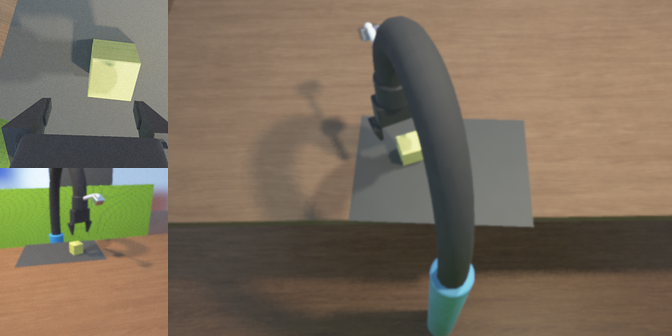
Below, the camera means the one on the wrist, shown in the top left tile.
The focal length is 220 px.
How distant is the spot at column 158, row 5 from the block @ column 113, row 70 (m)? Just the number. 0.089
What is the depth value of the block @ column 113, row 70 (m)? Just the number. 0.233
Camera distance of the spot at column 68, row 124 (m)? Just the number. 0.356
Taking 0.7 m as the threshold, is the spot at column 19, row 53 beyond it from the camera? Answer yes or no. No
